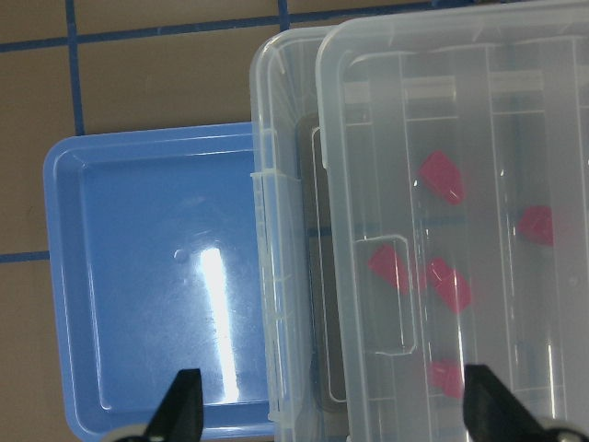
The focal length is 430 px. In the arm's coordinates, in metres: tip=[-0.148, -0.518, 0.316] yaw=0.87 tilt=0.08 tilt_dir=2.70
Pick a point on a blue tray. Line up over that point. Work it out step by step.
Blue tray: pixel (147, 275)
Where the gripper would land: (314, 267)
Gap right in the image ≈ -0.188 m
Gap up in the image ≈ -0.008 m
Image right, in the arm's axes = (cos(yaw), sin(yaw)) = (cos(0.87), sin(0.87)) = (0.645, 0.764)
Image up, in the arm's axes = (-sin(yaw), cos(yaw)) = (-0.764, 0.645)
Move = gap right * image right + gap up * image up = -0.188 * (0.645, 0.764) + (-0.008) * (-0.764, 0.645) = (-0.115, -0.149) m
Target = tip + move = (-0.148, -0.518) + (-0.115, -0.149) = (-0.263, -0.667) m
Distance to move = sqrt((-0.115)^2 + (-0.149)^2) = 0.188 m
Lined up before moving (within 0.02 m)? 0.188 >= 0.02, so no
